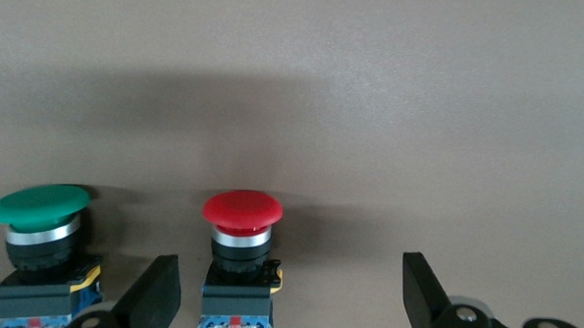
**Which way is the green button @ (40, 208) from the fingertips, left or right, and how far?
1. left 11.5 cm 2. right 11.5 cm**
1

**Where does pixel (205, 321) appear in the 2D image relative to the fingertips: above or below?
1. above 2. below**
2

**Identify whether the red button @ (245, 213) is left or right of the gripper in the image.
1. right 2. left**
2

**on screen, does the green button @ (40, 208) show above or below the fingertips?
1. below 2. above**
2

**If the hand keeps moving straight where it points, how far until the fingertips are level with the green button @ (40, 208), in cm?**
1.1 cm

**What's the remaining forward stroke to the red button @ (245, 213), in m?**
0.020 m

